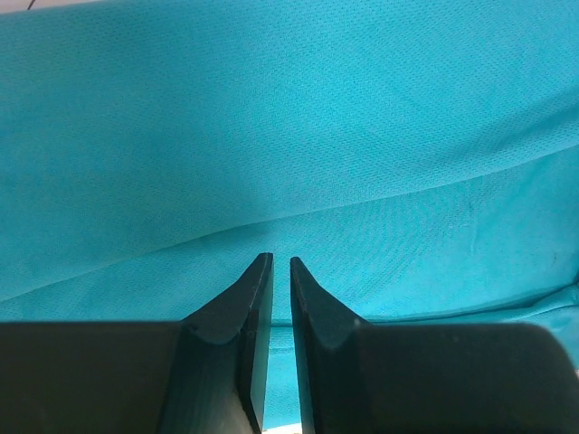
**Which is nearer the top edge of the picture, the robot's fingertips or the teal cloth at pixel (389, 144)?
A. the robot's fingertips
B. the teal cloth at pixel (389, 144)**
B

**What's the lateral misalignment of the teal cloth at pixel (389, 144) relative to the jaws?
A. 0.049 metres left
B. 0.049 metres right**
B

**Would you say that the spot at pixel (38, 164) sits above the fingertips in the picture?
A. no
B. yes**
B

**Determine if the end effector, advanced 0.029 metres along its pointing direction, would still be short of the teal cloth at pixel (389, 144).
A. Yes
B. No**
A

